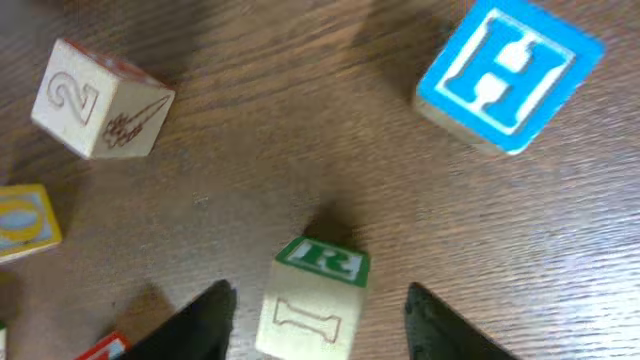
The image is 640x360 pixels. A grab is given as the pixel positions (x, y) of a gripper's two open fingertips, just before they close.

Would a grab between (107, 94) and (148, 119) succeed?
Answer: No

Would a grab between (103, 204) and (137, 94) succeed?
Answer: No

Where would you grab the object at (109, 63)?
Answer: [[116, 166], [149, 48]]

